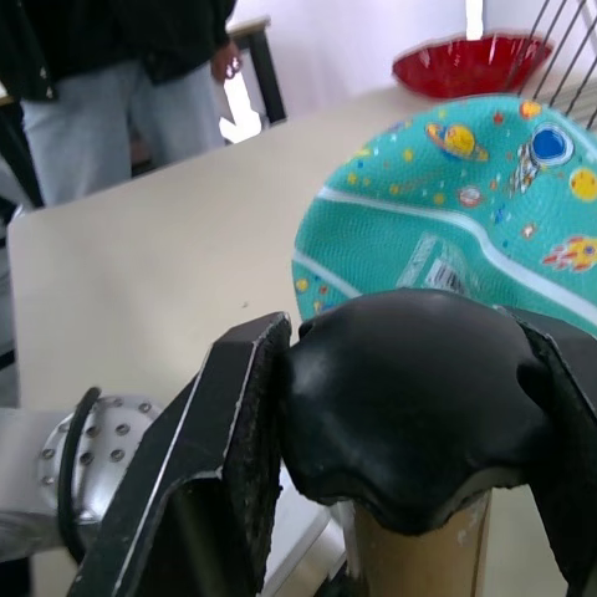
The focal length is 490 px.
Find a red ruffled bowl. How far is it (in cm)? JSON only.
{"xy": [447, 67], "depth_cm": 80.8}
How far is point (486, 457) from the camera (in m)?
0.060
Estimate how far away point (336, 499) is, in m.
0.066
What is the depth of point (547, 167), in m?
0.170
